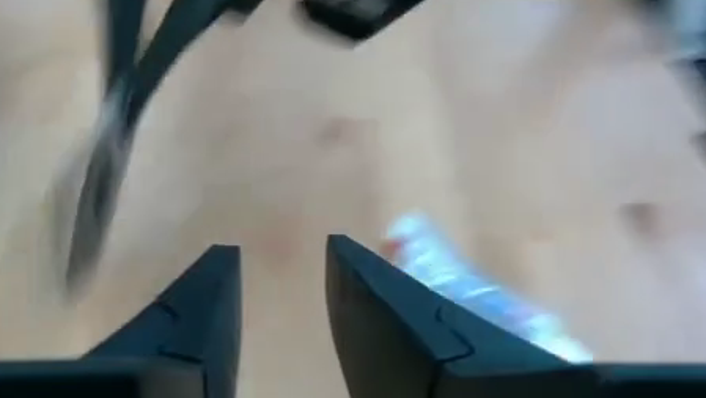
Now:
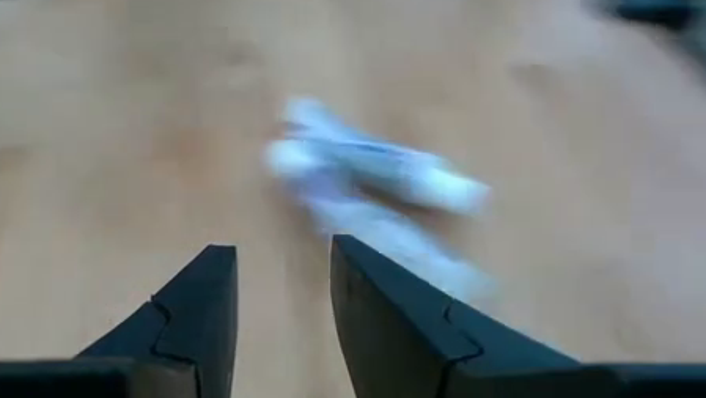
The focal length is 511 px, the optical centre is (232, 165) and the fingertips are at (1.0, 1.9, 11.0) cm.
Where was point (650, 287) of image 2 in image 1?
out of view
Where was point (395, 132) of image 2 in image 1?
[498, 264]
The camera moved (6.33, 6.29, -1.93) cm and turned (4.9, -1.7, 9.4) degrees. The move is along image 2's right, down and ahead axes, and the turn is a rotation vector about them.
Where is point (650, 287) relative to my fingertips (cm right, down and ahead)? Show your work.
In image 1: out of view, so can't triangulate
Depth ≈ 18.8 cm
Right of the camera ≈ 15.6 cm
Down from the camera ≈ 4.5 cm
Offset = (right, down, depth) − fingertips = (15.6, 4.5, 18.8) − (1.0, 1.9, 11.0) = (14.6, 2.6, 7.8) cm
Would closing now pinch that exact spot? no
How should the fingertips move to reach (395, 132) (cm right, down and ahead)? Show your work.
In image 1: (498, 264)
Lens distortion: small
Without the rotation = (498, 264) rotated by (-4.9, 1.7, -9.4) degrees = (539, 264)
Shift in x = 539 − 395 = 144 px
Pixels from centre = 539 − 232 = 307 px
Depth = (focal length × move right − pixels from centre × move ahead) / shift = (511 × 6.33 − 307 × (-1.93)) / 144 = (3234.63 − (-592.51)) / 144 = 3827.14 / 144 = 26.6 cm
Right of the camera = (x − centre x) × depth / focal length = (395 − 232) × 26.6 / 511 = 8.5 cm
Down from the camera = (y − centre y) × depth / focal length = (132 − 165) × 26.6 / 511 = -1.7 cm
Offset = (right, down, depth) − fingertips = (8.5, -1.7, 26.6) − (1.0, 1.9, 11.0) = (7.5, -3.6, 15.6) cm
Would closing now pinch that exact spot? no
